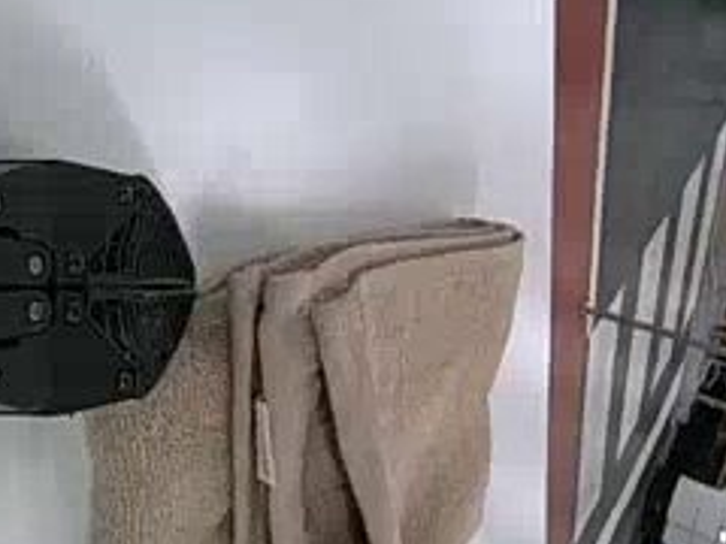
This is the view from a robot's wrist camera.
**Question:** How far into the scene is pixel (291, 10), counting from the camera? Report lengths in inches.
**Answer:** roughly 9.3 in

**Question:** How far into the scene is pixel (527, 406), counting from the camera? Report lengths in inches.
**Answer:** roughly 21.2 in

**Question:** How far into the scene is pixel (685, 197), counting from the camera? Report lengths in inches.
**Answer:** roughly 188.2 in

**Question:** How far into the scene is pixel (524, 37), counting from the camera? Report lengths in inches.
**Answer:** roughly 14.3 in

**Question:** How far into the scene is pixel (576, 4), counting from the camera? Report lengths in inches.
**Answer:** roughly 96.8 in

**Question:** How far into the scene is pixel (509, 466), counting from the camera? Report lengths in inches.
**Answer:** roughly 21.3 in

